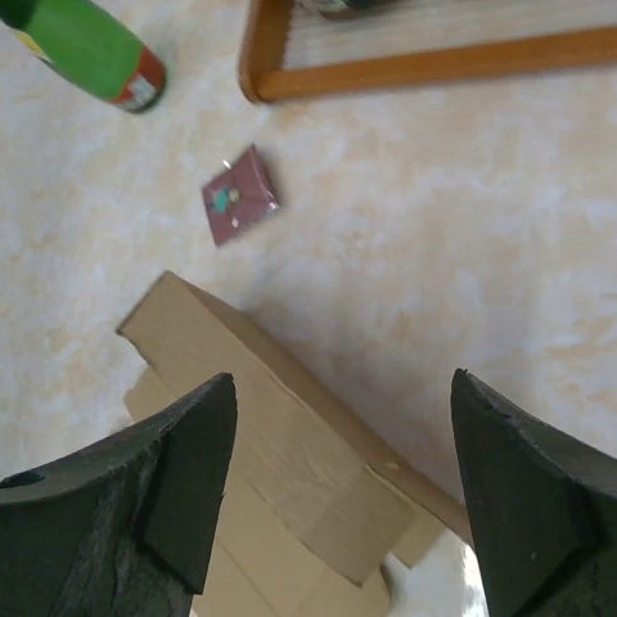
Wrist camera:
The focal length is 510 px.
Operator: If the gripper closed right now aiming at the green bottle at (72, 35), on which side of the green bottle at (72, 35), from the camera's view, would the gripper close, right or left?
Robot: right
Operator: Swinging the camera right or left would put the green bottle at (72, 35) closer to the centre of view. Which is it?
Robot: left
